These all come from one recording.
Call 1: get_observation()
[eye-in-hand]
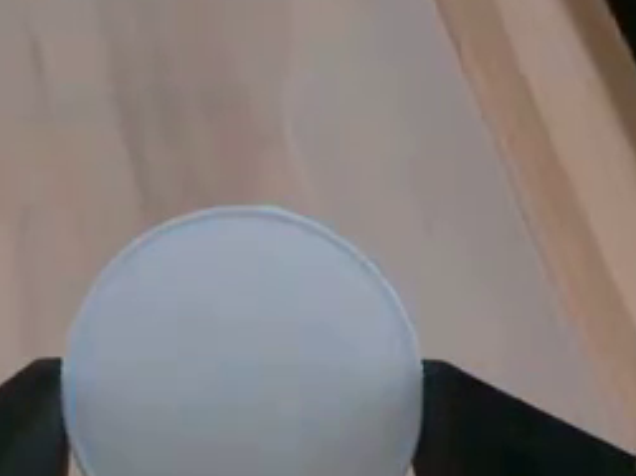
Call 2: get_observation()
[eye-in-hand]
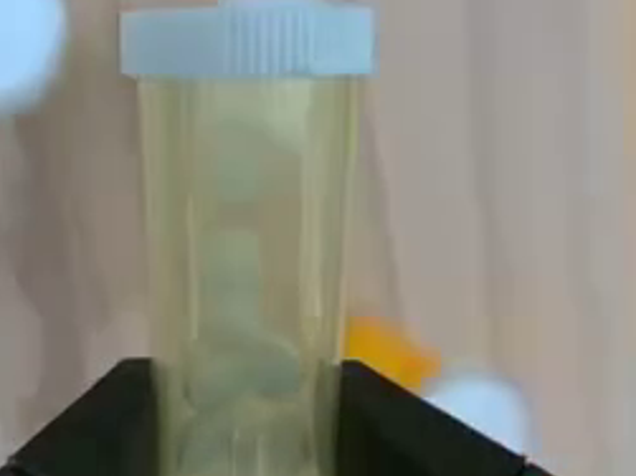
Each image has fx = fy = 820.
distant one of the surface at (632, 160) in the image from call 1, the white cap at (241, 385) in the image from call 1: the surface at (632, 160) in the image from call 1
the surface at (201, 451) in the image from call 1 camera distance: 10.0 centimetres
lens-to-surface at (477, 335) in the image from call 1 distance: 25.2 centimetres
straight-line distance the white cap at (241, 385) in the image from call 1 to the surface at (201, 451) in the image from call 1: 1.0 centimetres
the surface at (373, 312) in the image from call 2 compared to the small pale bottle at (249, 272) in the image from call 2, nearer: the small pale bottle at (249, 272) in the image from call 2
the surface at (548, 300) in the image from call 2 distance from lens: 25.1 centimetres
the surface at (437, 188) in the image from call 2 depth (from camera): 23.5 centimetres
